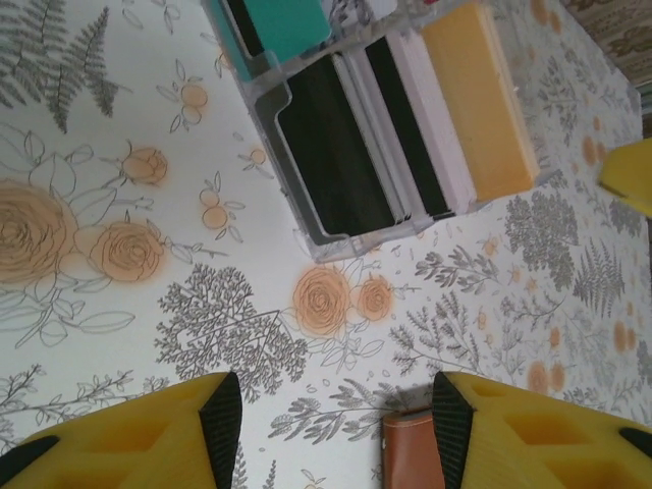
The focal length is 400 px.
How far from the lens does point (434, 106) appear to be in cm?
18.4

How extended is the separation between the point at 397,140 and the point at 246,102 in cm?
8.5

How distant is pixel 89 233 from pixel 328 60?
0.425ft

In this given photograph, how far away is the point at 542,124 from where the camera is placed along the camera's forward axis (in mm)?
422

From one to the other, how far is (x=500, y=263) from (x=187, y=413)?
33.0 centimetres

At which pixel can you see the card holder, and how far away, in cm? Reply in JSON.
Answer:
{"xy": [408, 452], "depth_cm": 24.0}

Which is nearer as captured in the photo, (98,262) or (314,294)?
(98,262)

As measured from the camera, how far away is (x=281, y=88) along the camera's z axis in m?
0.20

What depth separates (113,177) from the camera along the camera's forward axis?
0.563 feet

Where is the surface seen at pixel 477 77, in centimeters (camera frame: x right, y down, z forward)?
(6.9, -7.8, 18.3)

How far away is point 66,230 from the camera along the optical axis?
0.524ft

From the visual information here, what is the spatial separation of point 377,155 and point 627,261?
52.6cm

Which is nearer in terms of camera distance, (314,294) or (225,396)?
(225,396)

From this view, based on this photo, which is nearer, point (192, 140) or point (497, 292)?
point (192, 140)

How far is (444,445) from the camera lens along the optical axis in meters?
0.09

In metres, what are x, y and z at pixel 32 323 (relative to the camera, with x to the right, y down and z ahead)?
(-0.114, 0.030, 0.150)

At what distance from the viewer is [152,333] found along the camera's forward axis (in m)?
0.18

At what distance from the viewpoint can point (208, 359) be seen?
7.45 inches

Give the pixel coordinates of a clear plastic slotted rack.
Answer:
(336, 153)
